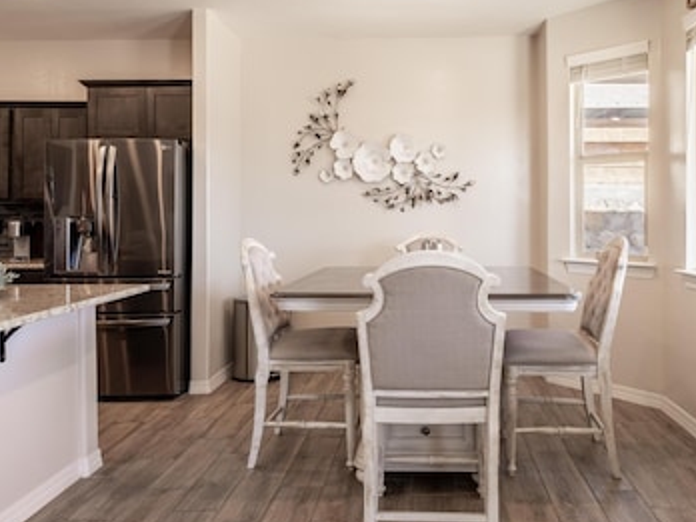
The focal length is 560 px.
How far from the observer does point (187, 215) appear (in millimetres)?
3952

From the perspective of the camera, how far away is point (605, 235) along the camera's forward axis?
3.58 m

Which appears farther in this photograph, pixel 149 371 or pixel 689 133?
pixel 149 371

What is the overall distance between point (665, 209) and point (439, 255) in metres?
2.08

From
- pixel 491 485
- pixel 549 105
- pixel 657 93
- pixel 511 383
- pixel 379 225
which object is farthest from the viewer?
pixel 379 225

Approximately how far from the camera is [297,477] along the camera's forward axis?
2651mm

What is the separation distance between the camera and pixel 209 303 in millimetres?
3952

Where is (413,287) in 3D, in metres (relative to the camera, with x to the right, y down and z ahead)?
(0.22, 0.08, 1.85)

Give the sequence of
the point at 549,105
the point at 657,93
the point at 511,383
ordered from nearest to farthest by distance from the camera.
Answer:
the point at 511,383 < the point at 657,93 < the point at 549,105

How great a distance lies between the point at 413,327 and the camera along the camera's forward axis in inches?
74.5

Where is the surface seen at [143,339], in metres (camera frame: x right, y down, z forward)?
(-1.27, 0.47, 3.82)

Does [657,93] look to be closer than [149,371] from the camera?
Yes

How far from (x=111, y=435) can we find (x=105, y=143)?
175 cm

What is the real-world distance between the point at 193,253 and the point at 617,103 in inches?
118

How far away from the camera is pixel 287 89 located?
4.41 meters

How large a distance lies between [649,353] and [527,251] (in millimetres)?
1200

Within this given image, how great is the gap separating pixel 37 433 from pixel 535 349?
210 cm

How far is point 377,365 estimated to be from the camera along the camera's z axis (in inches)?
76.9

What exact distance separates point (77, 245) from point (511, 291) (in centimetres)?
278

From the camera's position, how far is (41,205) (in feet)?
15.1

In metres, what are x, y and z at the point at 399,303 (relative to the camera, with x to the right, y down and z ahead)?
(0.18, 0.13, 1.88)

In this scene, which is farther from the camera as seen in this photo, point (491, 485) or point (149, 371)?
point (149, 371)

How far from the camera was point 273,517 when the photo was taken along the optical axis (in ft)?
7.59
